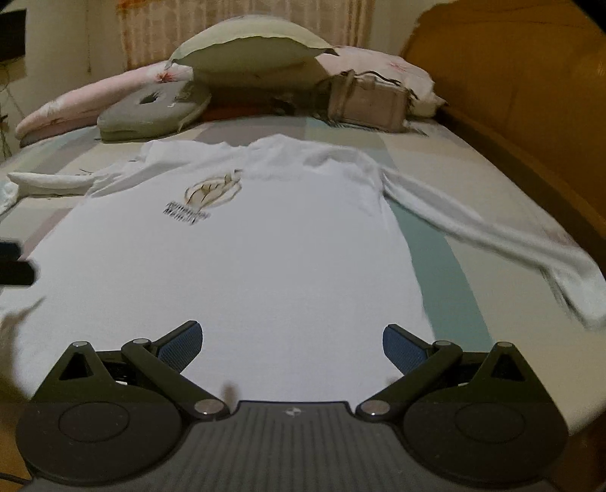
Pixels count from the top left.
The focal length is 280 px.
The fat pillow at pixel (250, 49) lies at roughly 0.565 metres from the camera.
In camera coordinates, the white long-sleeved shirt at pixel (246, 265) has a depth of 0.254 metres.
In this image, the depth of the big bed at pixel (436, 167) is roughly 0.474 metres.
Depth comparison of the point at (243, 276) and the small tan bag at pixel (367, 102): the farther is the small tan bag at pixel (367, 102).
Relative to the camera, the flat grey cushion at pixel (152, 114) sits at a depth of 0.574 metres.
